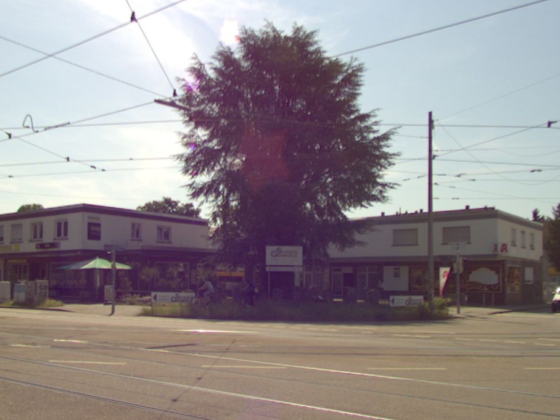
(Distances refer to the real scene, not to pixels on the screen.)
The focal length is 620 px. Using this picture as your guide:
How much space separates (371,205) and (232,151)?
10999mm

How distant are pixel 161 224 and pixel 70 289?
29.5 ft

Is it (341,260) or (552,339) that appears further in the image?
(341,260)

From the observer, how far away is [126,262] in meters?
44.9

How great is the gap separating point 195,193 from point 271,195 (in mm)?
6696

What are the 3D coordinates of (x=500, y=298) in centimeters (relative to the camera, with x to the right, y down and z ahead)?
(1680, 674, 5016)

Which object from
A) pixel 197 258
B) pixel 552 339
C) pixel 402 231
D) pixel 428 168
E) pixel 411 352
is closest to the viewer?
pixel 411 352

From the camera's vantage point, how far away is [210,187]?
4330cm

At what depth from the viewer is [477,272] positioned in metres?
51.3

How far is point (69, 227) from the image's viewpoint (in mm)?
44123

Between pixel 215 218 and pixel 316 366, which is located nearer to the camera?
pixel 316 366

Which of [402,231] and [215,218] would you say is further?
[402,231]

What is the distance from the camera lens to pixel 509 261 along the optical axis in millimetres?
51121

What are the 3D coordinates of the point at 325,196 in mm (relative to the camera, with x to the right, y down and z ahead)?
(2557, -748, 37264)

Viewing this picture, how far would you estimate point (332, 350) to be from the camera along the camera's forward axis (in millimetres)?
14632

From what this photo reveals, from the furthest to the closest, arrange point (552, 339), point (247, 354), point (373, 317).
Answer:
point (373, 317), point (552, 339), point (247, 354)

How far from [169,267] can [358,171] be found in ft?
63.0

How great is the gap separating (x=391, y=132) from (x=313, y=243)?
9061 mm

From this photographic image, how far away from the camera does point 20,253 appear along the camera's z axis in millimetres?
47595

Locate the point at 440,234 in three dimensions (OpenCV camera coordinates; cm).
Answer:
(1246, 200, 5110)

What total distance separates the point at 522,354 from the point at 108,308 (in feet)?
86.0

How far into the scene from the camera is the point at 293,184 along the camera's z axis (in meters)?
43.4

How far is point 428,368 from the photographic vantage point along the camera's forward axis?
11523 mm
